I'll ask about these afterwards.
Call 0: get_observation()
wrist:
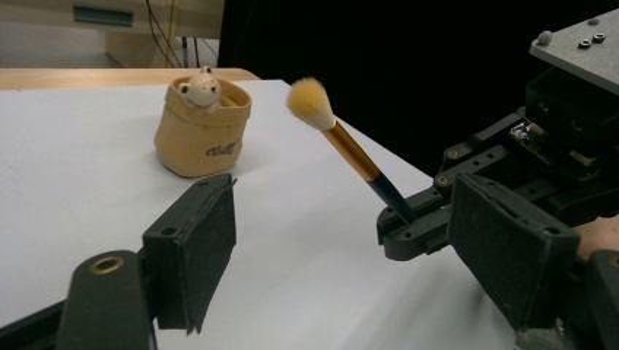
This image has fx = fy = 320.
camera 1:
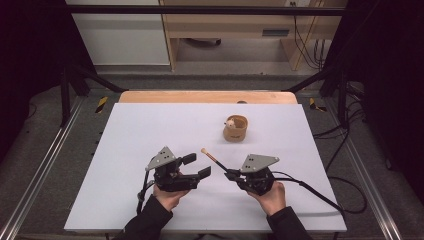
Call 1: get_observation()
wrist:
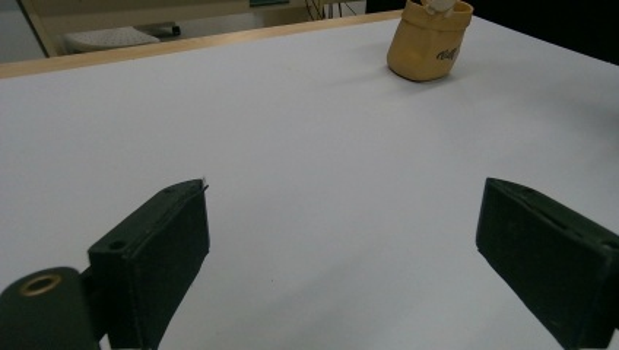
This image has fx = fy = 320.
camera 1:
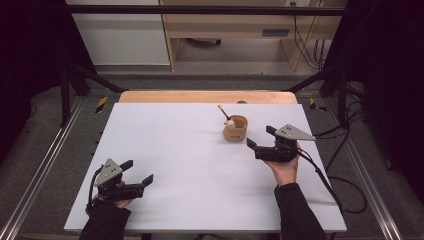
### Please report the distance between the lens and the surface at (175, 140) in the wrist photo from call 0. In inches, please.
Depth: 11.2 inches.

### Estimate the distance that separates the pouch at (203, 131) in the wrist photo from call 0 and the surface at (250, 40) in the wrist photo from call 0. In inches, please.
Around 49.7 inches.

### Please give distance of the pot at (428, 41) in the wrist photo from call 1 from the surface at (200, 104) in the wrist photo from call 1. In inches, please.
My estimate is 9.8 inches.

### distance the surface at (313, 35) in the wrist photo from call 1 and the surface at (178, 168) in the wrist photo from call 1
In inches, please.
About 12.6 inches.

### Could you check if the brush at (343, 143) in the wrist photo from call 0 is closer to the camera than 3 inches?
No.

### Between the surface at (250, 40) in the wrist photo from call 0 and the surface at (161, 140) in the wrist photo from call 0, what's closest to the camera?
The surface at (161, 140) in the wrist photo from call 0, it seems.

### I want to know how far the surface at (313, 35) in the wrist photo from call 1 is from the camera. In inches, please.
The surface at (313, 35) in the wrist photo from call 1 sits about 18.3 inches away.

